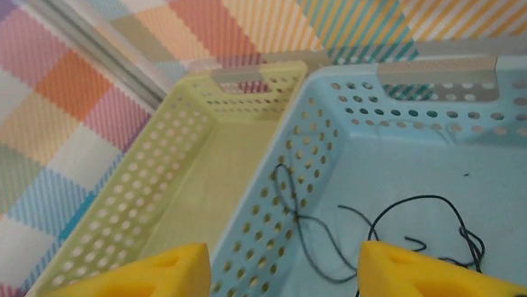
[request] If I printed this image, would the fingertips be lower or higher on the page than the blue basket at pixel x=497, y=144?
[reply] In the image, the fingertips appear lower than the blue basket at pixel x=497, y=144.
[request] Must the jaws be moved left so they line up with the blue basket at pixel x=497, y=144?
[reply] no
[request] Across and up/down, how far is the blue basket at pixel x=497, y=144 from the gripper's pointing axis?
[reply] Shift 16.2 cm right and 5.5 cm down.
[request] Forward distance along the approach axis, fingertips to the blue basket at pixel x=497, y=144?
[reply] Looks like 16.2 cm.
